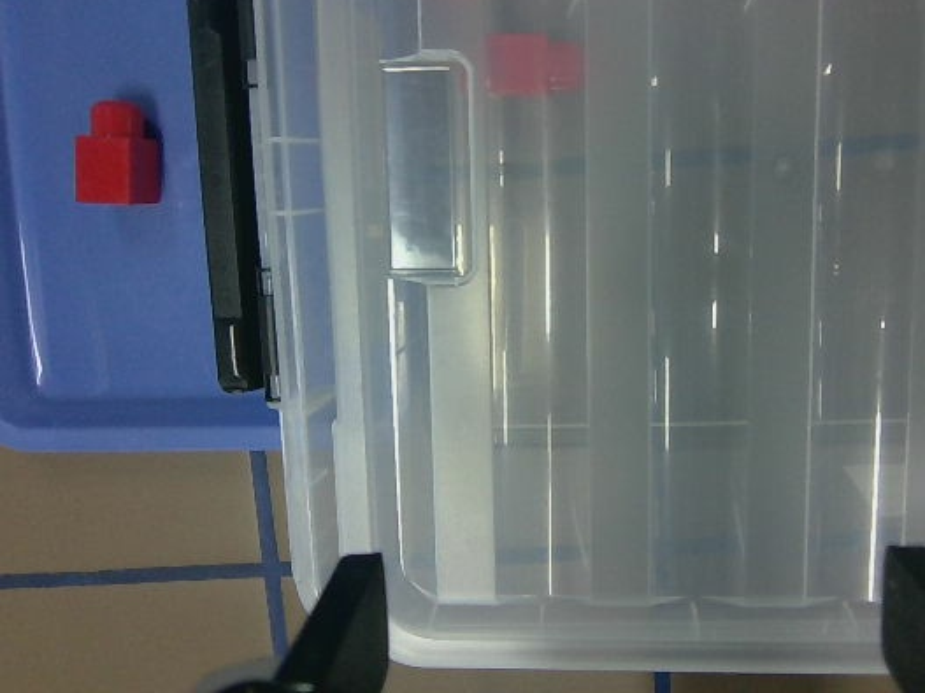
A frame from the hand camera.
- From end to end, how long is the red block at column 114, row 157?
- My estimate is 59 mm.
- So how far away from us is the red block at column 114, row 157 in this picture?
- 450 mm.
